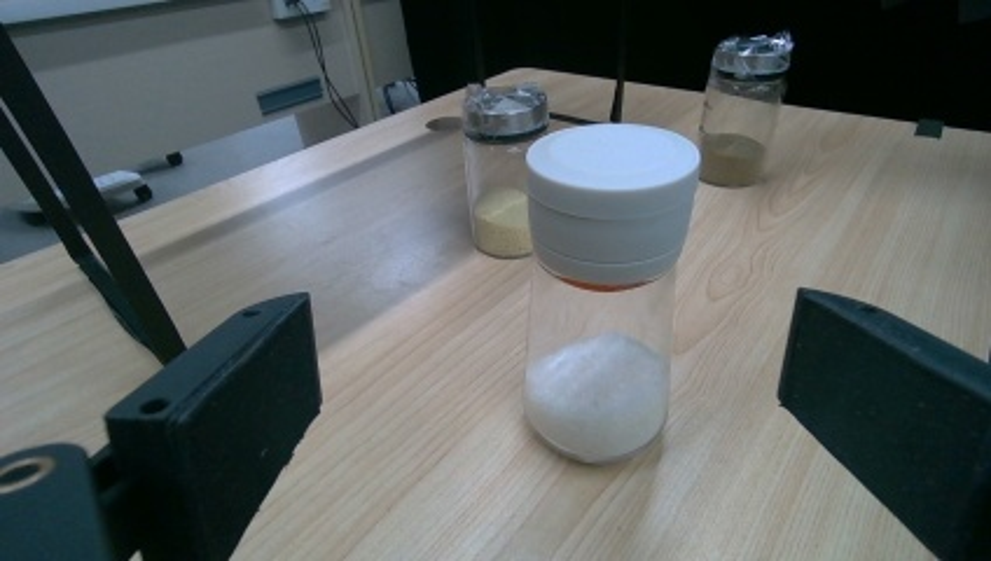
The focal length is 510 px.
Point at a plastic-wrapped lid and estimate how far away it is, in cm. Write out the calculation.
Position in the image: (613, 171)
Edge pixels: (531, 204), (692, 204)
Apparent size = 692 − 531 = 161 px
Actual size ≈ 6.1 cm
Depth = focal length × actual size ÷ apparent size = 510 × 6.1 ÷ 161 = 19.3 cm
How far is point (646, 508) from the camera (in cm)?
24.2
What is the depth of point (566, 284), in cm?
21.2
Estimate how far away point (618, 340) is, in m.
0.223
